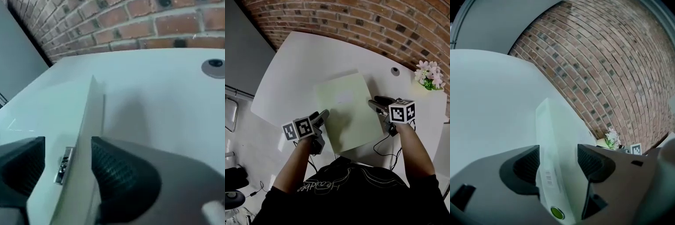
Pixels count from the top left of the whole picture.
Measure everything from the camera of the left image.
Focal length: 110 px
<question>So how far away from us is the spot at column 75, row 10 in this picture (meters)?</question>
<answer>0.31 meters.</answer>
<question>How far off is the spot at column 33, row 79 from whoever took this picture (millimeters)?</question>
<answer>789 millimeters.</answer>
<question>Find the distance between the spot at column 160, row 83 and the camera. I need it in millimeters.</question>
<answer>222 millimeters.</answer>
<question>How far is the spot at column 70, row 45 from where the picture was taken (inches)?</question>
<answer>21 inches.</answer>
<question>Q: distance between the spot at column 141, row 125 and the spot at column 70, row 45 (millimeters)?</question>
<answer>573 millimeters.</answer>
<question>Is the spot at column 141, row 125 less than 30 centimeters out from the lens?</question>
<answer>Yes.</answer>
